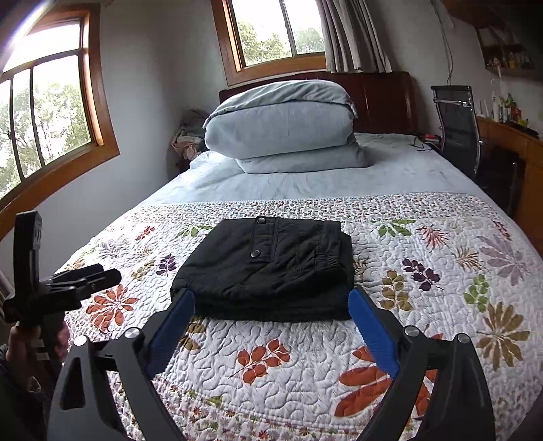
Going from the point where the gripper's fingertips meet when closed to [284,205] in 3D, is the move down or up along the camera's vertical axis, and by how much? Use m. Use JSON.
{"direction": "up", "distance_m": 0.130}

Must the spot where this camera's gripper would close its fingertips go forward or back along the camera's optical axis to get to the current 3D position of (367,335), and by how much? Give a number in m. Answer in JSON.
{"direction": "back", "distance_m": 0.034}

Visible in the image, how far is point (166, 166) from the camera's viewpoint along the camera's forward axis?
1.965m

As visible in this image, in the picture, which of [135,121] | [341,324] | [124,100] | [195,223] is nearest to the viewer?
[341,324]

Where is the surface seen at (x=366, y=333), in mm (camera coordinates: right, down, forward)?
(52, 56, 96)

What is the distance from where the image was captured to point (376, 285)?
0.349m

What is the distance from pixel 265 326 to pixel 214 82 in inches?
96.72

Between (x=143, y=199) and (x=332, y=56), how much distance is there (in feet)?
7.182

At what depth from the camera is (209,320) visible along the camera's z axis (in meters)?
0.369

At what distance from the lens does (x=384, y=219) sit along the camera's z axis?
52.4 cm

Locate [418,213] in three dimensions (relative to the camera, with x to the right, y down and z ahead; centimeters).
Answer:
(43.2, -5.0, 50.0)

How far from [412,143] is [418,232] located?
46.11 inches

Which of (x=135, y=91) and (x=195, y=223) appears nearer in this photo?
(x=195, y=223)

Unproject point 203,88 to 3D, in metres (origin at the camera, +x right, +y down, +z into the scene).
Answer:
(-0.781, -1.645, 1.909)

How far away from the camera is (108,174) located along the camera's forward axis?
4.242 ft

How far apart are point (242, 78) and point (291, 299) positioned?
2.277 metres

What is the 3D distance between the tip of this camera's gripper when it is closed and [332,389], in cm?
21.3

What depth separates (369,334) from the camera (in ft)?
0.304

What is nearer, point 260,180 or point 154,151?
point 260,180

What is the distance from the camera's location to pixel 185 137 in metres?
1.941

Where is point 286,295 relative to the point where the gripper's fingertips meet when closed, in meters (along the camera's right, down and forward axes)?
(0.023, 0.066, 0.192)

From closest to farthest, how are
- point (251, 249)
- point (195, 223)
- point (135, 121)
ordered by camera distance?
point (251, 249)
point (195, 223)
point (135, 121)

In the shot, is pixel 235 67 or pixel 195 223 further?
pixel 235 67

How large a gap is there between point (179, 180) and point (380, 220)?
3.923 ft

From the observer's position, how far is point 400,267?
0.363 metres

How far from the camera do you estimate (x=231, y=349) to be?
303 mm

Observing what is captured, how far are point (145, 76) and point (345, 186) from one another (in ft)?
7.257
